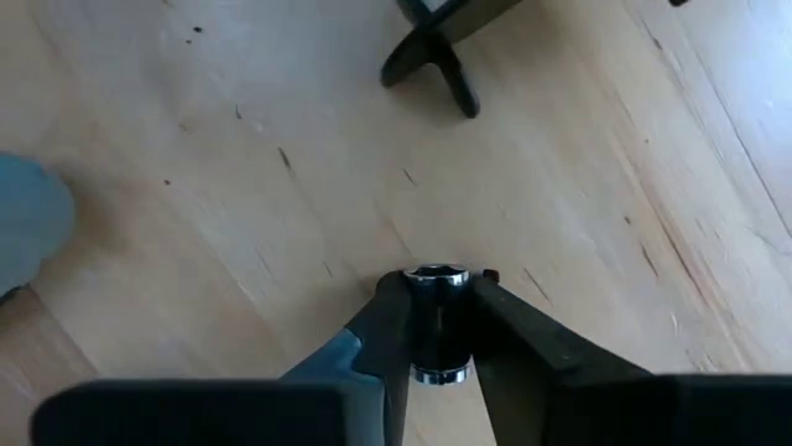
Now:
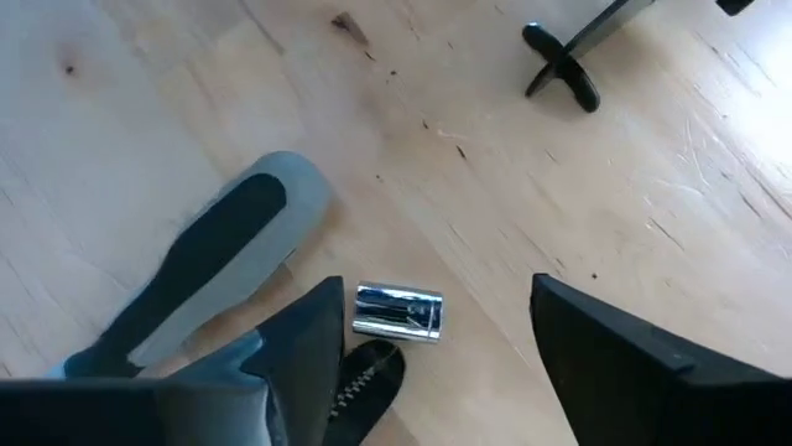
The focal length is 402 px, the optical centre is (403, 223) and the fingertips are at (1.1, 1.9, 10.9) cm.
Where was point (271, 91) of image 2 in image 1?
out of view
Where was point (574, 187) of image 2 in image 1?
[429, 213]
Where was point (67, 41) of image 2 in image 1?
out of view
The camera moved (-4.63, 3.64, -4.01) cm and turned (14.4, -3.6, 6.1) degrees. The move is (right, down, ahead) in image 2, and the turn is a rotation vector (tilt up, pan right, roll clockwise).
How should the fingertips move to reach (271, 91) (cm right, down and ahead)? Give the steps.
In image 1: out of view, so can't triangulate
Depth by eye ≈ 14.6 cm
Right of the camera = (x − centre x) × depth / focal length = (271 − 403) × 14.6 / 402 = -4.8 cm
Down from the camera = (y − centre y) × depth / focal length = (91 − 223) × 14.6 / 402 = -4.8 cm
Offset = (right, down, depth) − fingertips = (-4.8, -4.8, 14.6) − (1.1, 1.9, 10.9) = (-5.9, -6.7, 3.7) cm
Would the fingertips close on that exact spot? no
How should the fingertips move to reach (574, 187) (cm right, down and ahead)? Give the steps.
In image 1: (429, 213)
Lens distortion: small
Without the rotation = (429, 213) rotated by (-14.4, 3.6, -6.1) degrees = (460, 311)
Parallax in y = 311 − 187 = 124 px
Pixels from centre = 311 − 223 = 88 px
Depth = (focal length × move down − pixels from centre × move ahead) / parallax = (402 × 3.64 − 88 × (-4.01)) / 124 = (1463.28 − (-352.88)) / 124 = 1816.16 / 124 = 14.6 cm
Right of the camera = (x − centre x) × depth / focal length = (574 − 403) × 14.6 / 402 = 6.2 cm
Down from the camera = (y − centre y) × depth / focal length = (187 − 223) × 14.6 / 402 = -1.3 cm
Offset = (right, down, depth) − fingertips = (6.2, -1.3, 14.6) − (1.1, 1.9, 10.9) = (5.1, -3.2, 3.7) cm
Would the fingertips close on that exact spot? no
